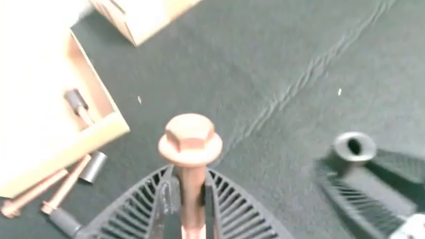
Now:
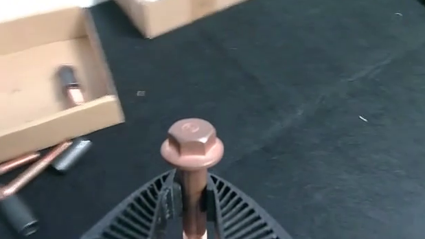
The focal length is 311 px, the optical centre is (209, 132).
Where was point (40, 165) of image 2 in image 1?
[72, 179]
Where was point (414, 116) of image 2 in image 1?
[387, 80]
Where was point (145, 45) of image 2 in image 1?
[134, 51]
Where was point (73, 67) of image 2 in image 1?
[77, 89]
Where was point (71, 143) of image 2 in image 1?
[90, 157]
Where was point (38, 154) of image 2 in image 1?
[67, 171]
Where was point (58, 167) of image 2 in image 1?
[86, 178]
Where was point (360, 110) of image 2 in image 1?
[338, 83]
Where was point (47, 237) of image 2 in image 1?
hidden
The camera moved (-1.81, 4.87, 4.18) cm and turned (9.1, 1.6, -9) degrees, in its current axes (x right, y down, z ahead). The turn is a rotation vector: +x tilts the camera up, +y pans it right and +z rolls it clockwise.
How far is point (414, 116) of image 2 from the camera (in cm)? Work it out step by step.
Match in image 1: (387, 80)
Lens distortion: small
Corrected for the turn = (387, 80) rotated by (-9.1, -1.6, 9) degrees = (376, 157)
Parallax in y = 157 - 116 = 41 px
Pixels from centre = 157 - 132 = 25 px
Depth = (focal length · move down - pixels from centre · move ahead) / parallax = (311 · 4.87 - 25 · 4.18) / 41 = (1514.57 - 104.5) / 41 = 1410.07 / 41 = 34.4 cm
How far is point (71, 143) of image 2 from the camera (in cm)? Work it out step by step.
Match in image 1: (90, 157)
Lens distortion: small
Corrected for the turn = (90, 157) rotated by (-9.1, -1.6, 9) degrees = (71, 188)
Parallax in y = 188 - 143 = 45 px
Pixels from centre = 188 - 132 = 56 px
Depth = (focal length · move down - pixels from centre · move ahead) / parallax = (311 · 4.87 - 56 · 4.18) / 45 = (1514.57 - 234.08) / 45 = 1280.49 / 45 = 28.5 cm
